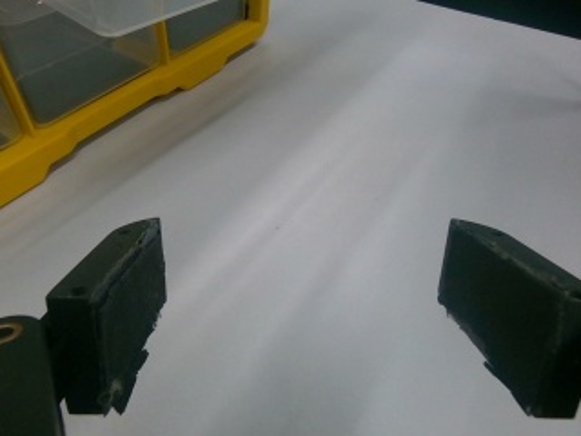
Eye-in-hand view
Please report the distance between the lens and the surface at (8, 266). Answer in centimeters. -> 20.7 cm
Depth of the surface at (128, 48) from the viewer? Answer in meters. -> 0.280 m
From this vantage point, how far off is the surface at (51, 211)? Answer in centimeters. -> 23.5 cm
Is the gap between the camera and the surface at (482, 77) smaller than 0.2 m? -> no
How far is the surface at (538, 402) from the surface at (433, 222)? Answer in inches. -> 7.9 in
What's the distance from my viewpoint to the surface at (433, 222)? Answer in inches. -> 10.4 in
